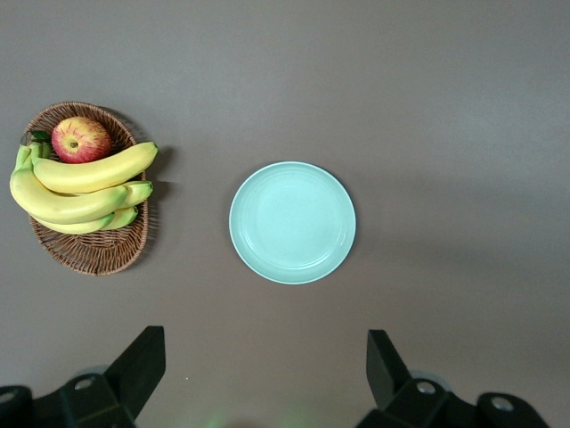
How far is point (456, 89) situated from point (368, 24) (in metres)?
0.158

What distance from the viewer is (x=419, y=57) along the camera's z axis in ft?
1.615

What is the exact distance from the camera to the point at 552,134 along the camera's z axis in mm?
503

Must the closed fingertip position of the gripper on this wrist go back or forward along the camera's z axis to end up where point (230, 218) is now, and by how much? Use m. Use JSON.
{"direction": "forward", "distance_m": 0.381}

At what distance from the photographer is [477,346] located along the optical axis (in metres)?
0.593

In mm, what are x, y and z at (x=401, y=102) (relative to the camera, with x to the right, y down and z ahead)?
(168, -171, 509)

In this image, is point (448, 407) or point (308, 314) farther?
point (308, 314)

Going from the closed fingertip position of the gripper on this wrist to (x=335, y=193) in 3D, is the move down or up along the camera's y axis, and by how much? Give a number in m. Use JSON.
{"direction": "up", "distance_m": 0.101}

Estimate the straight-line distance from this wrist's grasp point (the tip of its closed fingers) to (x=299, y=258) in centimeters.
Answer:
40.9

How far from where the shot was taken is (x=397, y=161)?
53.0cm

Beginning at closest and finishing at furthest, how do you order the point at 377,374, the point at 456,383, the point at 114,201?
the point at 377,374 < the point at 114,201 < the point at 456,383

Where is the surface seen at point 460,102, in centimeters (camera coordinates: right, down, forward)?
(25.2, -17.0, 50.2)

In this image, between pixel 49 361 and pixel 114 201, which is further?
pixel 49 361

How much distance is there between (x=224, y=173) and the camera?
0.555 m

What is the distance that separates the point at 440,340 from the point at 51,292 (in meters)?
0.709

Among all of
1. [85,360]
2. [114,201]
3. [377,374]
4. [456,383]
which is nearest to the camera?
[377,374]

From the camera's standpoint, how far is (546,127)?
50.1cm

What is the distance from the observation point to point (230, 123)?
535mm

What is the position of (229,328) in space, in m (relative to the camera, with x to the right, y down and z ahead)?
(-0.106, 0.200, 0.623)

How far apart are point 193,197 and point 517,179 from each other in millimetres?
507

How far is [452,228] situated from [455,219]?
15mm

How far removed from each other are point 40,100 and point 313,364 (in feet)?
2.101

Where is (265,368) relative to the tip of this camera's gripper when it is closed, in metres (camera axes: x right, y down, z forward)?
(-0.030, 0.217, 0.474)

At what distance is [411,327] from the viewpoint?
595mm

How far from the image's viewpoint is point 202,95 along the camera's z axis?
0.528 m

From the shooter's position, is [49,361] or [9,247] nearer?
[9,247]

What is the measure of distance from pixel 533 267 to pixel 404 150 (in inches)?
11.24
